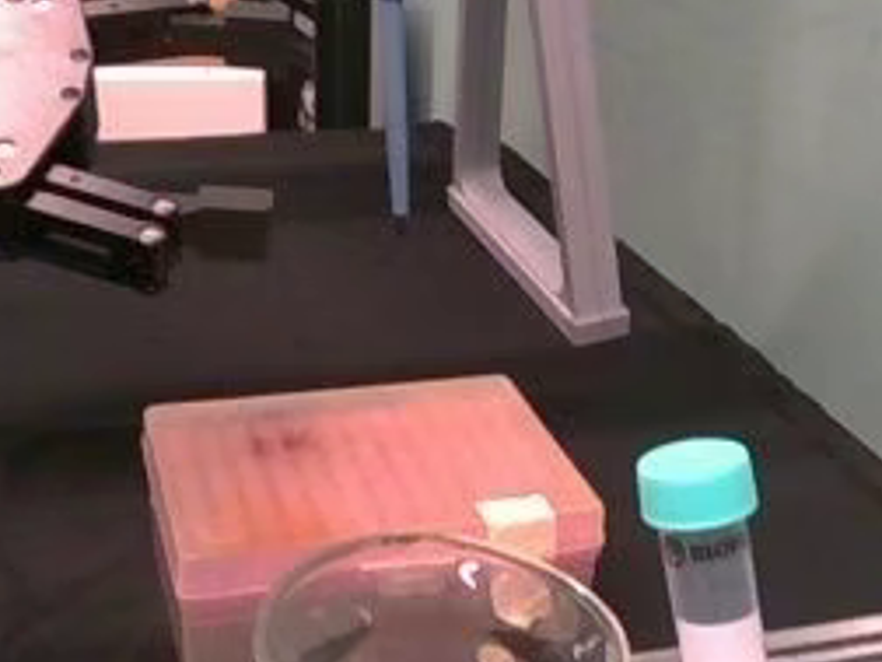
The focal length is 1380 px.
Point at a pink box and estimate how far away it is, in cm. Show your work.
Location: (260, 485)
Edge pixels: (166, 567), (594, 495)
Size in pixels = √((594 - 166)² + (567 - 495)²) = 434 px
Physical size ≈ 11.8 cm
Distance = focal length × physical size / size in pixels = 1380 × 11.8 / 434 = 37.5 cm
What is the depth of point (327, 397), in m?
0.421
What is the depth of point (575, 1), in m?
0.550
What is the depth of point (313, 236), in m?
0.672
